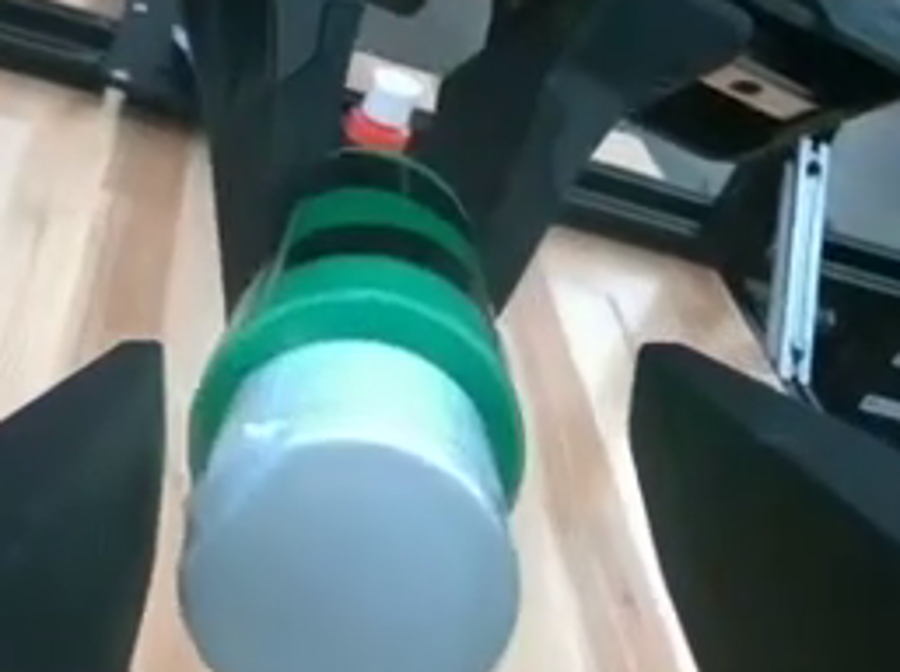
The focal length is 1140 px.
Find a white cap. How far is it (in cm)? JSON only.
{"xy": [348, 558], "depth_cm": 8.4}
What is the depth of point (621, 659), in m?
0.437
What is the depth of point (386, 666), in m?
0.085
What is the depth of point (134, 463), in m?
0.088
